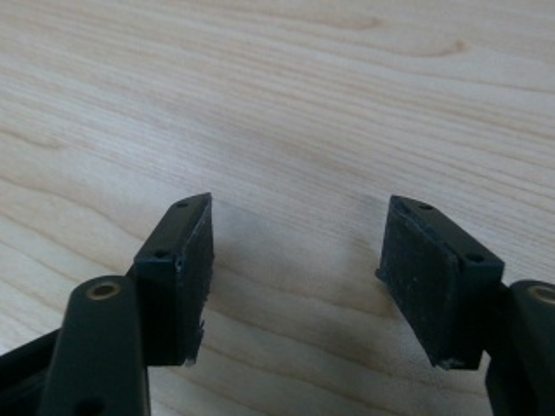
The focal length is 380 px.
Q: Which is more close to camera, the spot at pixel (535, 130) or the spot at pixel (450, 373)?
A: spot at pixel (450, 373)
Q: How far apart, point to point, are the spot at pixel (502, 89) and the spot at pixel (548, 179), in centimetres? Round it. Digits only.
A: 4
Q: Taking 6 cm as the threshold, is the spot at pixel (295, 40) beyond it from the camera?
A: yes
Q: What's the z-distance of the spot at pixel (548, 179) from the camera, in centimetres? Round it. Digits only.
A: 13
Q: depth of the spot at pixel (434, 224)
(Unit: centimetres) Round it. Digits only.
A: 8
Q: Measured from the camera, is the spot at pixel (252, 349) farther than the spot at pixel (502, 89)?
A: no
Q: How far does the spot at pixel (535, 130) sit from the spot at pixel (434, 224), in centimetres? Round it. Digits only.
A: 9
